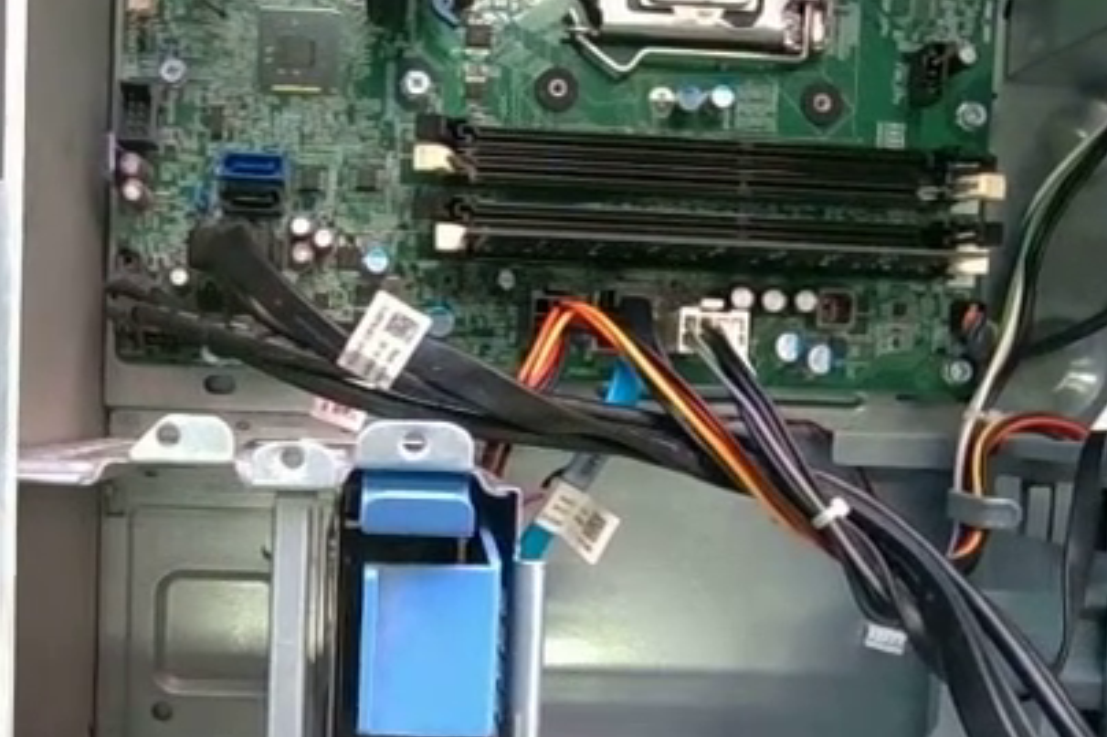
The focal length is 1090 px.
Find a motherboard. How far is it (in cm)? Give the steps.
Pixel: (505, 47)
Edge pixels: (115, 78), (991, 92)
Apparent size = sqrt((991 - 115)^2 + (92 - 78)^2) = 876 px
True size: about 24.6 cm
Distance from the camera = focal length * true size / apparent size = 1090 * 24.6 / 876 = 30.6 cm
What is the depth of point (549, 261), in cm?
29.9
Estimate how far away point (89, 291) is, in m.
0.28
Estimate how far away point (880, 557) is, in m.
0.25
